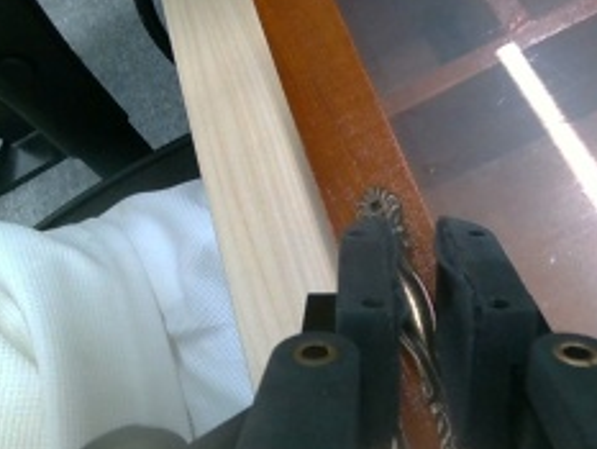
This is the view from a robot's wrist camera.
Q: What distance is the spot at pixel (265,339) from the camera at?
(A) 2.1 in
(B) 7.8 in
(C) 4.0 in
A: B
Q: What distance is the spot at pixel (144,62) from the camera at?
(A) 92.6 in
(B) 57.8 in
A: B
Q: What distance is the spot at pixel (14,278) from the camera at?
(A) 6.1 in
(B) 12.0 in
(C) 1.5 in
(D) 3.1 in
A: B
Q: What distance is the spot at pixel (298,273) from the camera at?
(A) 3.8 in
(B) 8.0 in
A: B
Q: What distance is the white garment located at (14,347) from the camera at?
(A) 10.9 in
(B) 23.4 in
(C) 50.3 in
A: A
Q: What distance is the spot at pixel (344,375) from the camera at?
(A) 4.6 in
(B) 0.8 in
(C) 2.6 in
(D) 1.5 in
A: C
